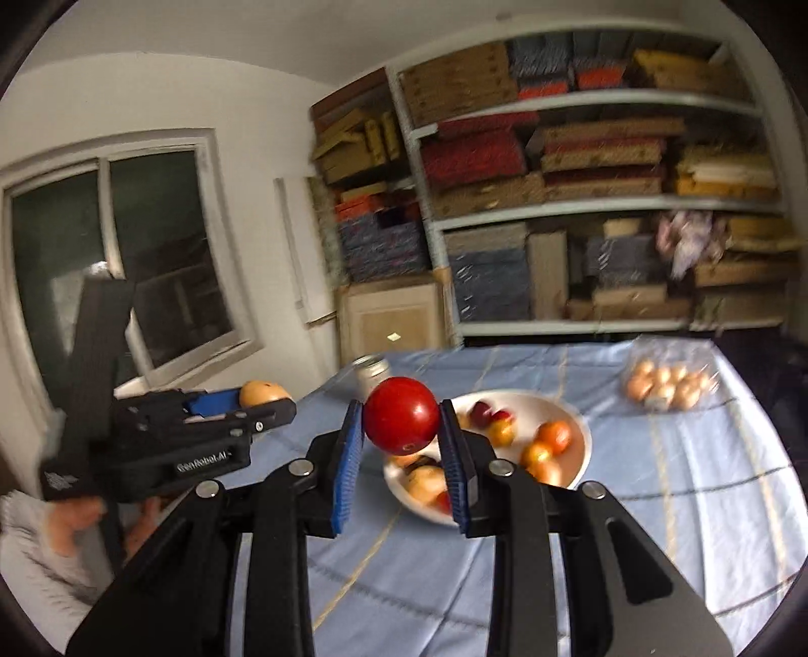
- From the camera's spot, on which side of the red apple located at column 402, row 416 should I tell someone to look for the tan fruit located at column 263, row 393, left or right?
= left
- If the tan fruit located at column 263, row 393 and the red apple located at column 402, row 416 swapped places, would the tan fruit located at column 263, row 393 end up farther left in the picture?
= no
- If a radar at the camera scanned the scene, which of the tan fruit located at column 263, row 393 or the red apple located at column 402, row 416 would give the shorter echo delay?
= the red apple
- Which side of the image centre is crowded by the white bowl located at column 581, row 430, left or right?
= right
